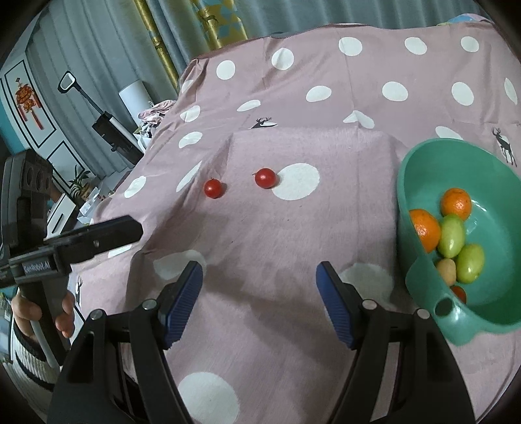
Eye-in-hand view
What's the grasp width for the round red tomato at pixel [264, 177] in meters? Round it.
0.03 m

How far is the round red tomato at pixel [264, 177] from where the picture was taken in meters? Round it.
0.27 m

